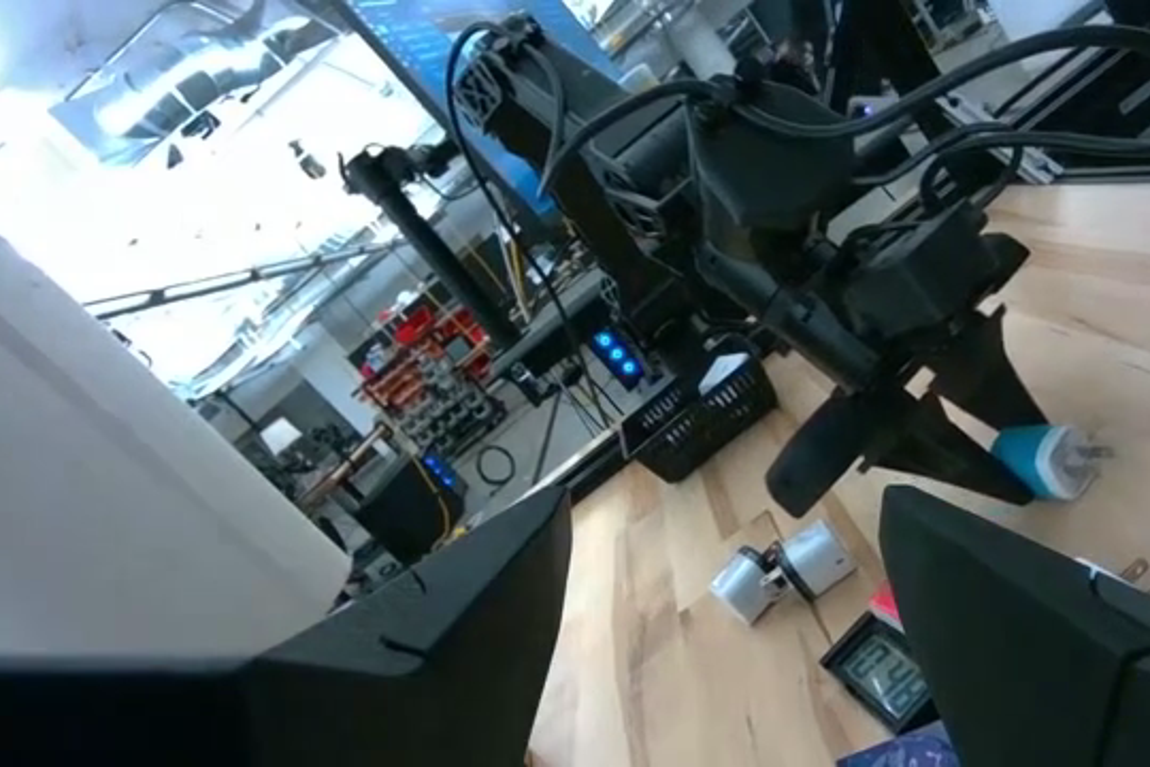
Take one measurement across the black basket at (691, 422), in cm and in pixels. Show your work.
Physical size ~ 13.7 cm
Opposite edges: (640, 459), (761, 365)
Size in the image = sqrt((761 - 640)**2 + (459 - 365)**2) = 153 px
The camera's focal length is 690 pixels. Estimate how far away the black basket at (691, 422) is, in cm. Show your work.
Distance from the camera = focal length * physical size / size in the image = 690 * 13.7 / 153 = 61.8 cm
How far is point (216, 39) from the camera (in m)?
3.356
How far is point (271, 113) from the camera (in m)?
3.650
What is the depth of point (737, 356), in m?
0.632
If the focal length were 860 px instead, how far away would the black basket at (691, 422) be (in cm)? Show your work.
Distance from the camera = focal length * physical size / size in the image = 860 * 13.7 / 153 = 77.0 cm
